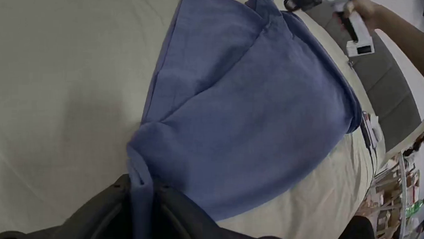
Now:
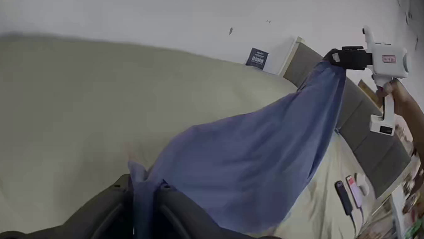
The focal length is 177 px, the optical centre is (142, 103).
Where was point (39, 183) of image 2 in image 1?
[10, 20]
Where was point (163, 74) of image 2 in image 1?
out of view
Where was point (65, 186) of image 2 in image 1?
[40, 17]
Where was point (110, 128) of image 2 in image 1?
out of view
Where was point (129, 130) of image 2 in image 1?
out of view
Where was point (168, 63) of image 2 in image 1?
out of view
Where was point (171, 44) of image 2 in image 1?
out of view
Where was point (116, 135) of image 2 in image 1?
out of view
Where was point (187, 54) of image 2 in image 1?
out of view
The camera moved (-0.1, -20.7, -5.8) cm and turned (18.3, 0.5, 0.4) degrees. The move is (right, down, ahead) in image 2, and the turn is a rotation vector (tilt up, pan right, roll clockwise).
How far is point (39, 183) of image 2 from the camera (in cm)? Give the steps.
In image 1: (10, 20)
Lens distortion: too large to triangulate
Depth by eye ≈ 28.0 cm
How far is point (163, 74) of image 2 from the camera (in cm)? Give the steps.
In image 1: out of view, so can't triangulate
Depth by eye ≈ 69.7 cm
